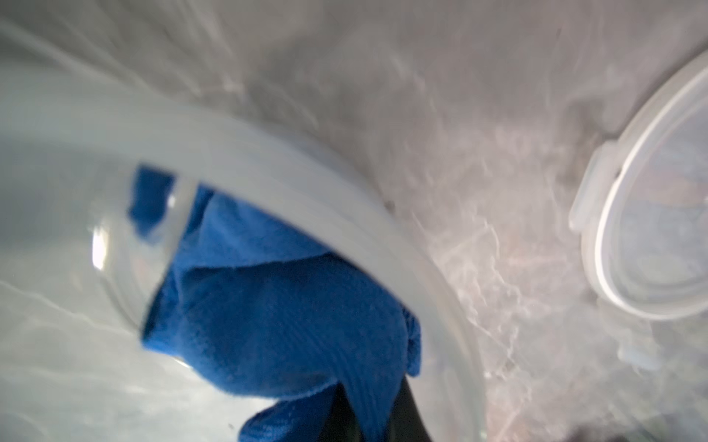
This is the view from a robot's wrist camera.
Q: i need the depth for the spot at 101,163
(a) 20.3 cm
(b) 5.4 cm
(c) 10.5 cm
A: (c)
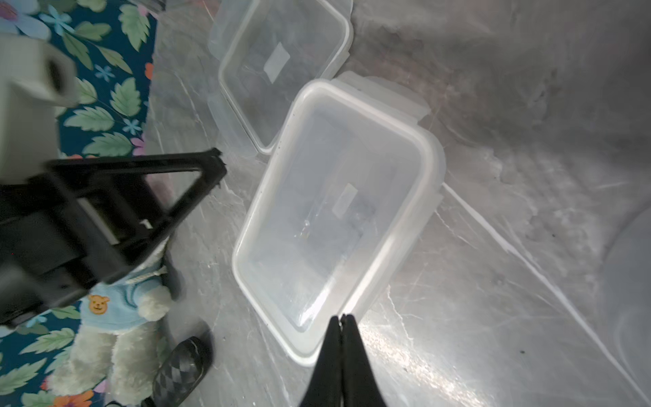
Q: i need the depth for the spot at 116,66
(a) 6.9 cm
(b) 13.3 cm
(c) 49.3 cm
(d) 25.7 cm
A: (c)
